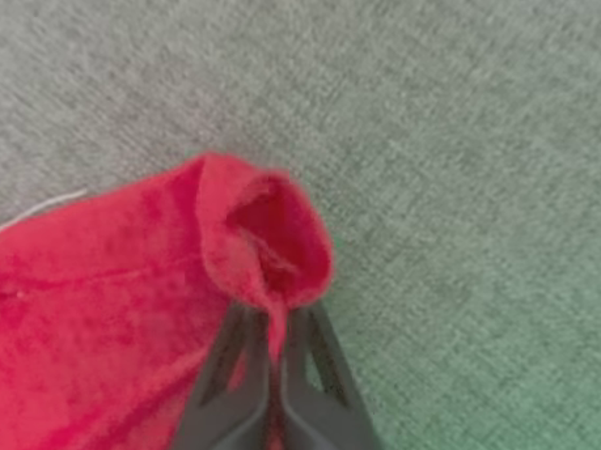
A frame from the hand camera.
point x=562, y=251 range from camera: 106 mm
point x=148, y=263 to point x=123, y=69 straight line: 32 mm
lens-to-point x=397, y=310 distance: 106 mm
